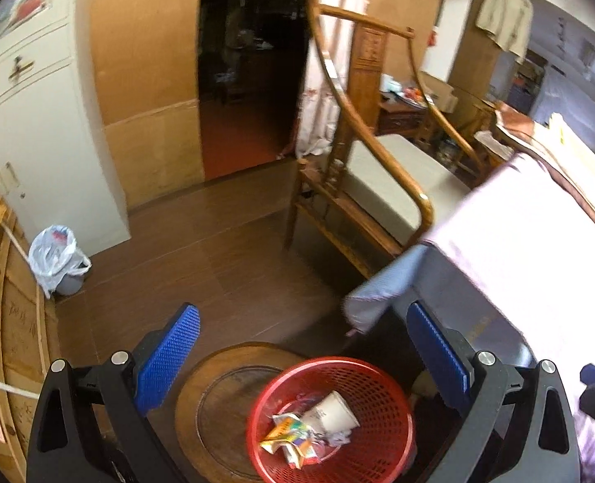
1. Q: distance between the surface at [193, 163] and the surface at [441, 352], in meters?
1.315 m
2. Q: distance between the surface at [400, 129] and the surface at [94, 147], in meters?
1.740 m
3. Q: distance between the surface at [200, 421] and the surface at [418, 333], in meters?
0.439 m
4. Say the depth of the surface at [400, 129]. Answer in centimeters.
154.6 cm
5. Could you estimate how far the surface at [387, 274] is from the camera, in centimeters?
21.7 cm
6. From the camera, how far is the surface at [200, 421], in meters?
0.346 m
